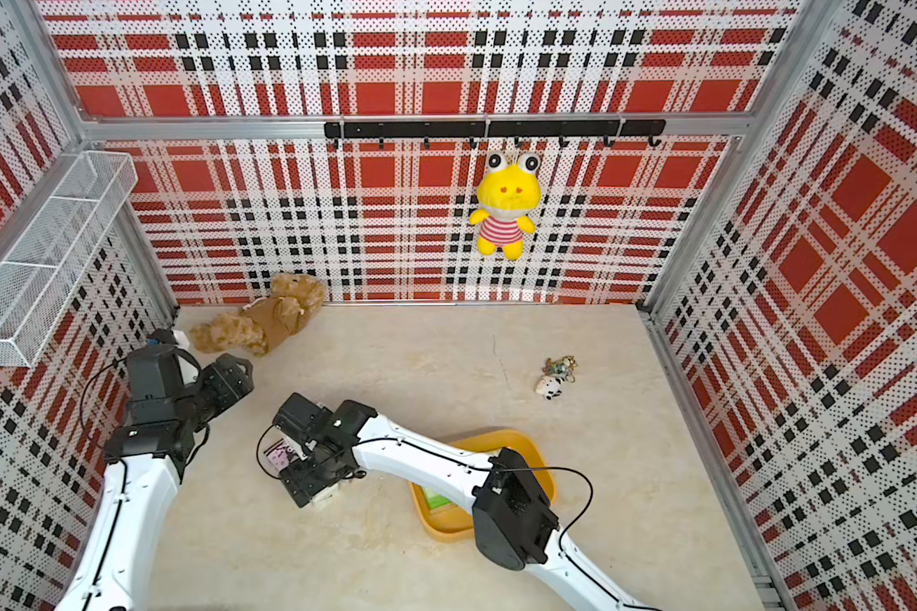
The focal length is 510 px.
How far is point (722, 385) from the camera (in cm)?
104.2
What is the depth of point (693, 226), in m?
1.077
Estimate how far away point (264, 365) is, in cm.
112.9
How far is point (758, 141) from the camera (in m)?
0.918
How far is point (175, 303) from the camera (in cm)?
128.0
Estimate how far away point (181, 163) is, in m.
0.984
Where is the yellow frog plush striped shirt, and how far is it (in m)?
(508, 190), 0.926 m
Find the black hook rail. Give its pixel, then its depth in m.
(379, 129), 0.896 m
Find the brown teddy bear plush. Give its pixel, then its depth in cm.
(259, 326), 107.4 cm
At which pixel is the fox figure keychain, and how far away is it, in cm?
(567, 366), 110.2 cm
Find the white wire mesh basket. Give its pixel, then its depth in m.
(4, 324), 0.693 m
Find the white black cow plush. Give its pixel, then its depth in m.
(550, 387), 1.063 m
